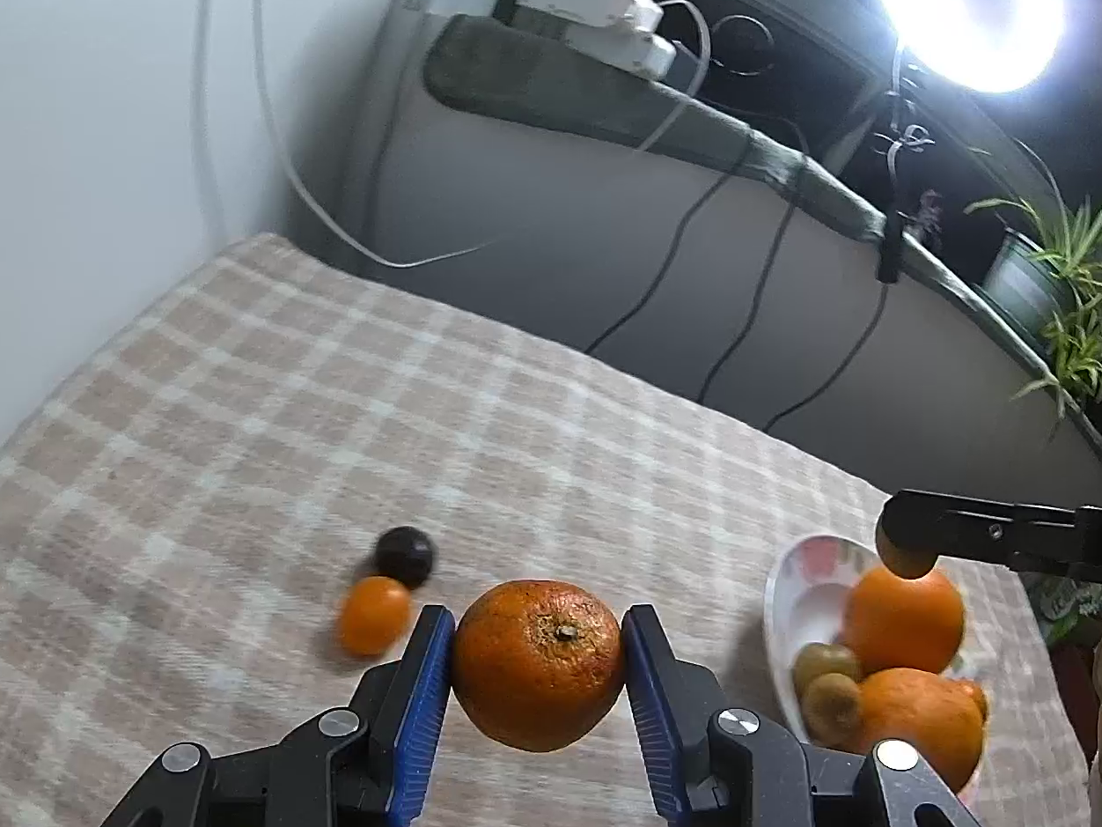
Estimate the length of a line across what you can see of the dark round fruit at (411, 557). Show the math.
True span: about 2.3 cm
Opposite edges: (377, 541), (432, 568)
Span in pixels = sqrt((432 - 377)^2 + (568 - 541)^2) = 61 px
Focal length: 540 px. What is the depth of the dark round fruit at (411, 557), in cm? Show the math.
Distance from the camera = focal length * true span / span in pixels = 540 * 2.3 / 61 = 20.4 cm
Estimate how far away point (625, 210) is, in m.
0.424
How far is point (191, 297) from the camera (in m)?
0.264
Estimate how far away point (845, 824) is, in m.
0.062
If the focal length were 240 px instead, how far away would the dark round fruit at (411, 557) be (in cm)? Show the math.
Distance from the camera = focal length * true span / span in pixels = 240 * 2.3 / 61 = 9.0 cm
